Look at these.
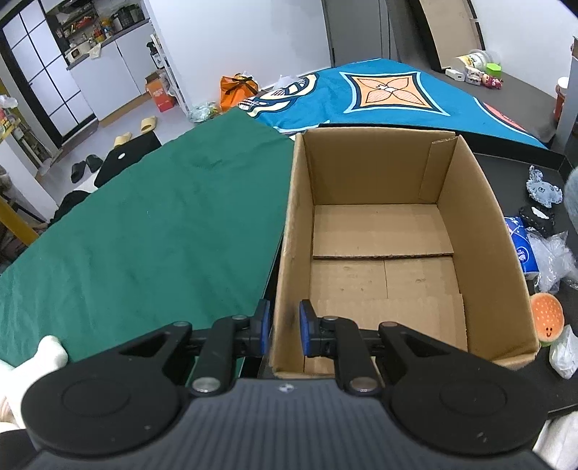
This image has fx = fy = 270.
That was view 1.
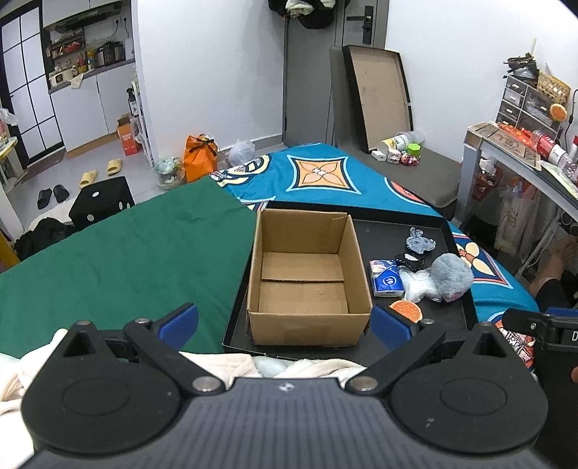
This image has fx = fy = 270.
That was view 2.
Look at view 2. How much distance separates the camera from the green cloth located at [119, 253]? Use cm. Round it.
Roughly 50 cm from the viewpoint.
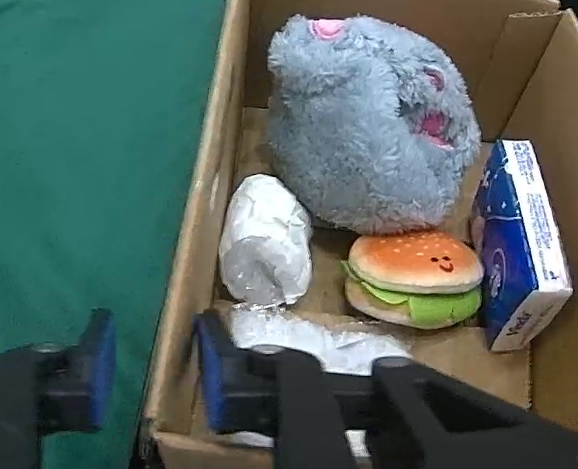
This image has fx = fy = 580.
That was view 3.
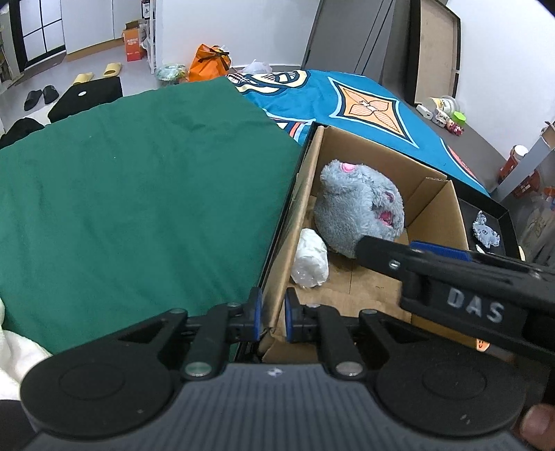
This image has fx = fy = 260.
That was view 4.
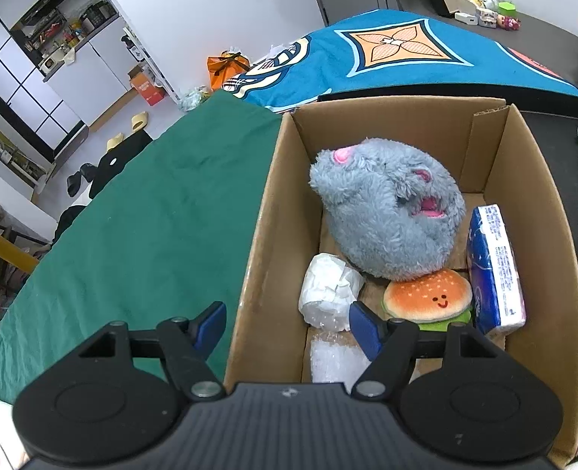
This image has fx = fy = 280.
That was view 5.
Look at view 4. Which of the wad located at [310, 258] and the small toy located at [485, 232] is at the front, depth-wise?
That's the wad.
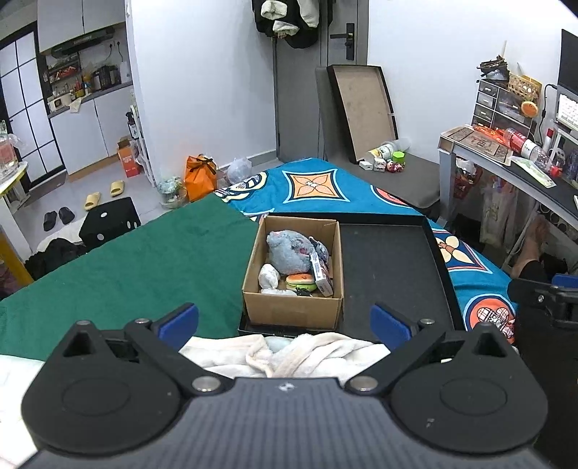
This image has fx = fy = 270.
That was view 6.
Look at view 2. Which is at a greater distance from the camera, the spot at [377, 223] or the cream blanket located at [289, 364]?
The spot at [377, 223] is the more distant one.
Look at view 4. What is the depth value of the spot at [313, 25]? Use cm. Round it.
I'd estimate 118 cm.
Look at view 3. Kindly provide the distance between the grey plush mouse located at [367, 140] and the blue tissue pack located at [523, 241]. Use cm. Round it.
7 cm
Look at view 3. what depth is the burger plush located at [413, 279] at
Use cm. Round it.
Somewhere near 20 cm.
